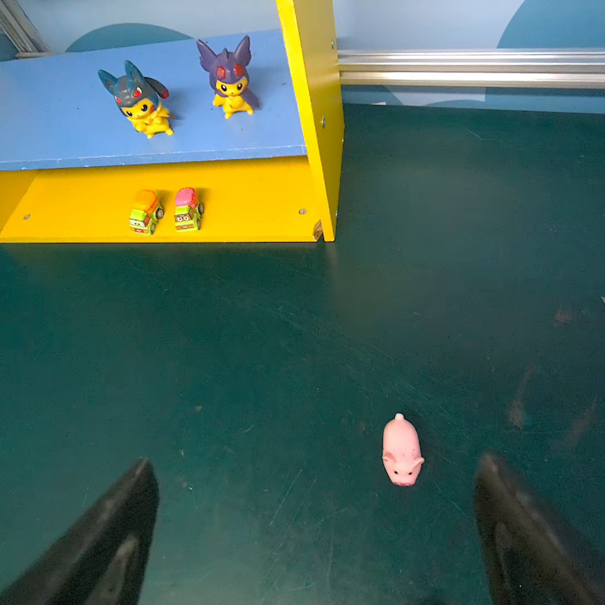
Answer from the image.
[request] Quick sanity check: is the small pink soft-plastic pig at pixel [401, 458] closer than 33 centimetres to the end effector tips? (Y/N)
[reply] Y
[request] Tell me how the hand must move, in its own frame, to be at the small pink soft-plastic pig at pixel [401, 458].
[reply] right 8.0 centimetres, down 18.5 centimetres and forward 15.4 centimetres
